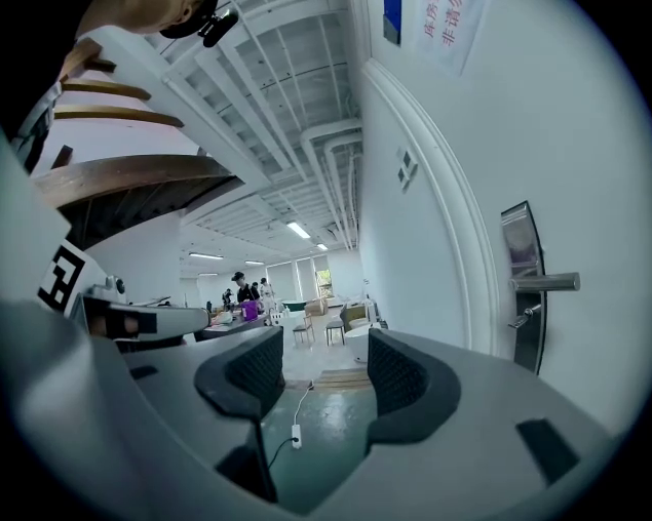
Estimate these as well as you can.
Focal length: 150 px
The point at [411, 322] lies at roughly ninety-seven centimetres from the camera.
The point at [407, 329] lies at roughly one hundred nine centimetres from the camera.
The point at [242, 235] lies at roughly three hundred nine centimetres from the camera.
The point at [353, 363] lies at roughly two hundred three centimetres from the camera.
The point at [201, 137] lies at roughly eighty-four centimetres from the camera.
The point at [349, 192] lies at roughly one hundred ninety-seven centimetres from the camera.
